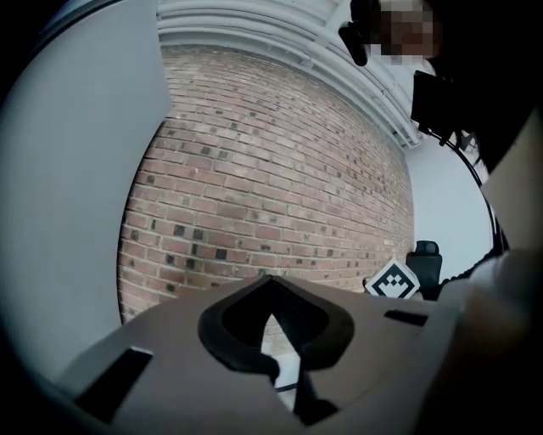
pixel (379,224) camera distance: 832 millimeters
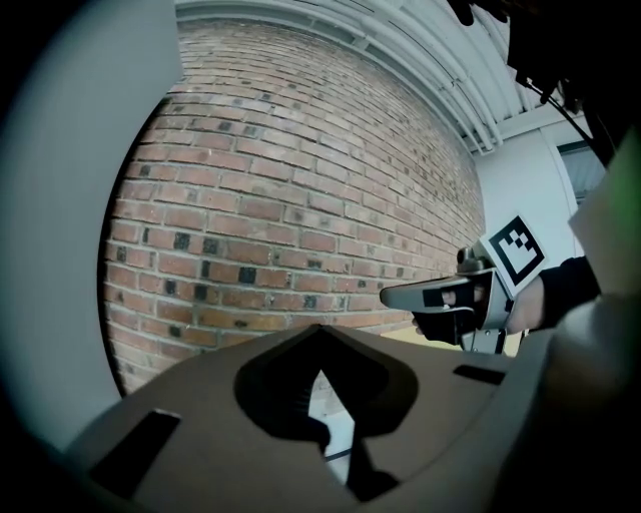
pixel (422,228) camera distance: 628 millimeters
